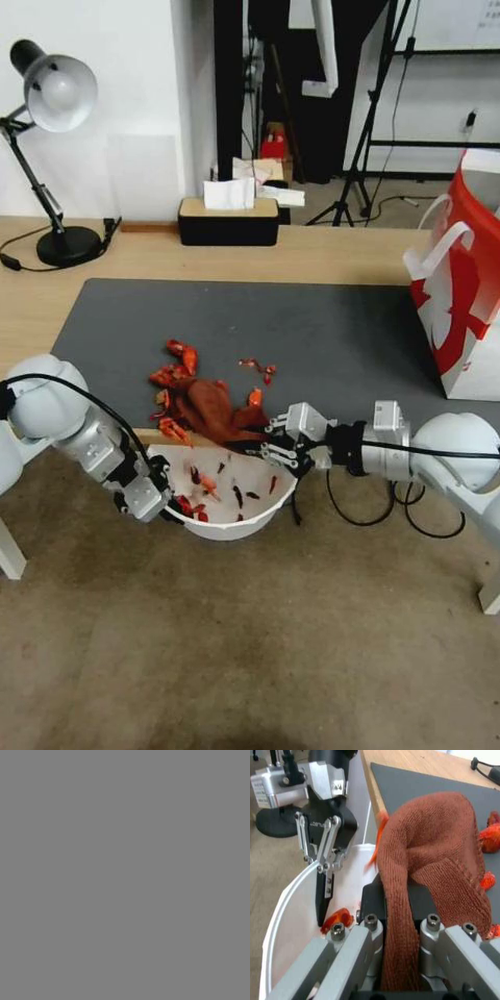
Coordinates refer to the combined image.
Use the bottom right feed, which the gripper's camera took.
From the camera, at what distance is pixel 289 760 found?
15.1 centimetres

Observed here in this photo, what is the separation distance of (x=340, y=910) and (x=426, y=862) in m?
0.168

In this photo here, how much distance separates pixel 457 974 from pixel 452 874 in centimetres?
6.8

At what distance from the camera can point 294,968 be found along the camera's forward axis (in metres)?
0.067

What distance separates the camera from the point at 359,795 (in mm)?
1138

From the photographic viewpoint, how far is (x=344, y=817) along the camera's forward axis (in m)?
0.198

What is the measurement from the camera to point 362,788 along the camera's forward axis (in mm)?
1120

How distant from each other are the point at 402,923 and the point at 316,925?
17.2cm

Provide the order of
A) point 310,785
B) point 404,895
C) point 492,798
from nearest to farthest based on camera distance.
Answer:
point 404,895, point 310,785, point 492,798

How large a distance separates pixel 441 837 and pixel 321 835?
0.145 meters

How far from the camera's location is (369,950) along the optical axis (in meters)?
0.080

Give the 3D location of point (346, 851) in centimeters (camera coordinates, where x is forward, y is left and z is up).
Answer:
(22.7, 3.8, 2.4)

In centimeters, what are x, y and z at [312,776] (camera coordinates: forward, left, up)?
(17.0, 6.2, 7.3)

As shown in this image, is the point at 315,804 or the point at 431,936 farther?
the point at 315,804

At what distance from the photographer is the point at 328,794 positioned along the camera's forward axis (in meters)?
0.182

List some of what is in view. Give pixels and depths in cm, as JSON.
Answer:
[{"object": "towel", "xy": [433, 854], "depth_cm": 12.8}]

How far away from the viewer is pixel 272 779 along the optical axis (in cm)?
15.2

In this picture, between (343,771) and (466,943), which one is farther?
(343,771)
